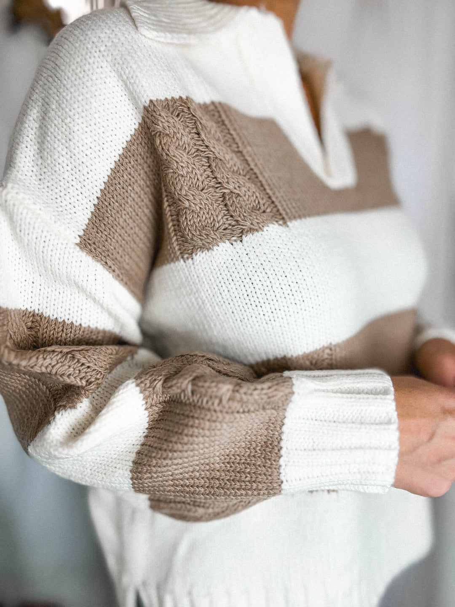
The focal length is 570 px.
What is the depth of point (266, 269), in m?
0.462
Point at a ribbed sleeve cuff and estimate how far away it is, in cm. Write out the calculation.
Position in the image: (340, 432)
Opposite edges: (319, 488), (362, 369)
Size in pixels = √((362 − 319)² + (488 − 369)²) = 127 px
Actual size ≈ 10.0 cm
Distance from the camera = focal length × actual size / size in pixels = 570 × 10.0 / 127 = 44.9 cm
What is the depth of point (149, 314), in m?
0.519
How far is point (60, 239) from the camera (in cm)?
43.1
